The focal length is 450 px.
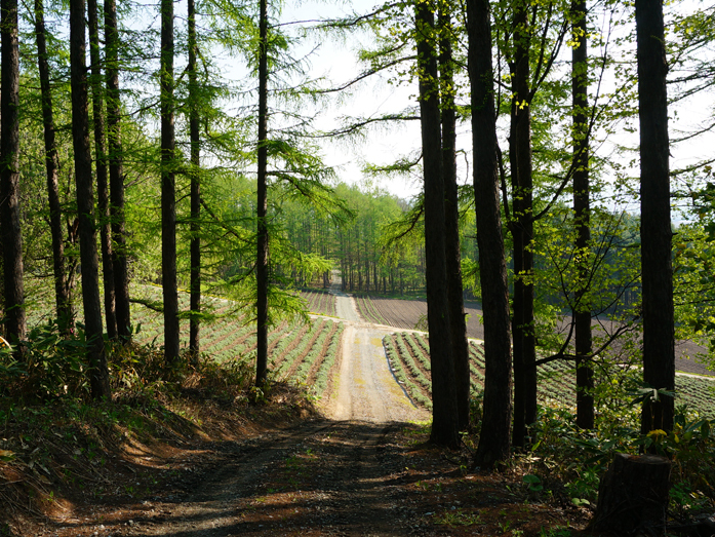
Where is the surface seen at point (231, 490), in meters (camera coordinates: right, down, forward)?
(-1.43, 2.50, 4.93)

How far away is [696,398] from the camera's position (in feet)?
81.0

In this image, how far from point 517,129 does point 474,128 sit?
2.00 metres

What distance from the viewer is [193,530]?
3.77 m

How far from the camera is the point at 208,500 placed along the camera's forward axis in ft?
15.0

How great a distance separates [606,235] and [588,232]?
2.07 meters

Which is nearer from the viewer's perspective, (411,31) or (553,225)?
(411,31)

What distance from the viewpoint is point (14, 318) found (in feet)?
21.5

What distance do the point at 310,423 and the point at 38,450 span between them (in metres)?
7.70

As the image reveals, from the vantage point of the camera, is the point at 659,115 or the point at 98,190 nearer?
the point at 659,115

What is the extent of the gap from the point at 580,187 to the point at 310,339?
2408 cm

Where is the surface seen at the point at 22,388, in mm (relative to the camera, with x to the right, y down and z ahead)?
(-4353, 1559, 5411)

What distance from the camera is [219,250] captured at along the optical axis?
11.7 m

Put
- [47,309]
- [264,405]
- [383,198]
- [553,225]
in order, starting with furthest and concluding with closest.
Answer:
[383,198] > [47,309] > [264,405] > [553,225]

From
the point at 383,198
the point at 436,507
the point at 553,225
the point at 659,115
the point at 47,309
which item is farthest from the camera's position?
the point at 383,198

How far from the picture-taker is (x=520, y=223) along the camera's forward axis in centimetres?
654

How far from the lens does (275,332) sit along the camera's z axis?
103 ft

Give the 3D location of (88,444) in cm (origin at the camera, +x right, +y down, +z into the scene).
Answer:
(-328, 214, 516)

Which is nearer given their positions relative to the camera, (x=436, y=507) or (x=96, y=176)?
(x=436, y=507)

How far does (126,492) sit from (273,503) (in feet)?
5.26

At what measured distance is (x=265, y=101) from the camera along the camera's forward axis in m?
11.0

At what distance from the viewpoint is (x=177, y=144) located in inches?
381

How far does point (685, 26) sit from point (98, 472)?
8438 millimetres
